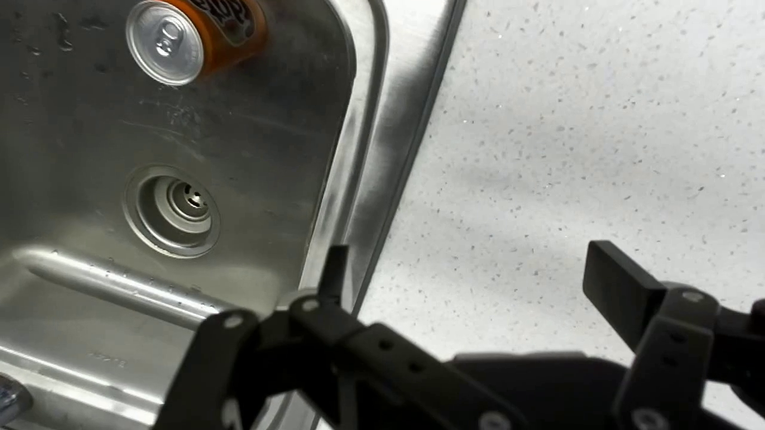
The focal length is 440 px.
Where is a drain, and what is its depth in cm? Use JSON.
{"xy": [168, 205], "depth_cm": 51.2}
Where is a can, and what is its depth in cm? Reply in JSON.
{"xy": [192, 36], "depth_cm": 28.5}
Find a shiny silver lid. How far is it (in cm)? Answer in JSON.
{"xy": [160, 30], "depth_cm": 28.6}
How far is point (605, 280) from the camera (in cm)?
14.7
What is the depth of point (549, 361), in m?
0.093
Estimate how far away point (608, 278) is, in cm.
14.5
